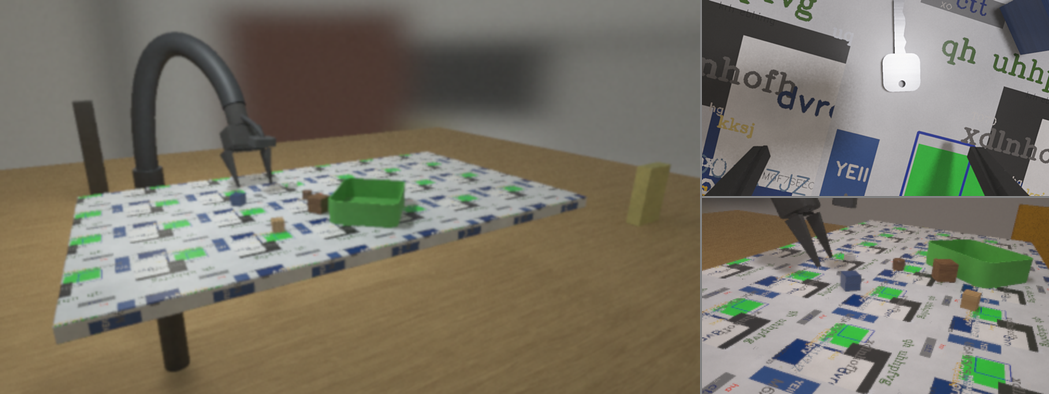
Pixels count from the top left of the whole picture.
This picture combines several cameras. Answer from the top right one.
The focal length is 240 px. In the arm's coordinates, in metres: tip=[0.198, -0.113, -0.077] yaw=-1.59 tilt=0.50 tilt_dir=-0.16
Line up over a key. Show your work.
Key: at (900, 60)
Where the gripper would land: (867, 141)
Offset right in the image ≈ 0.016 m
Offset up in the image ≈ 0.044 m
Image right, in the arm's axes = (cos(yaw), sin(yaw)) = (cos(-1.59), sin(-1.59)) = (-0.019, -1.000)
Image up, in the arm's axes = (-sin(yaw), cos(yaw)) = (1.000, -0.019)
Move = offset right * image right + offset up * image up = 0.016 * (-0.019, -1.000) + 0.044 * (1.000, -0.019) = (0.044, -0.017) m
Target = tip + move = (0.198, -0.113) + (0.044, -0.017) = (0.242, -0.130) m
Length of the move = sqrt(0.044^2 + (-0.017)^2) = 0.047 m
Already lined up (within 0.02 m)? 0.047 >= 0.02, so no
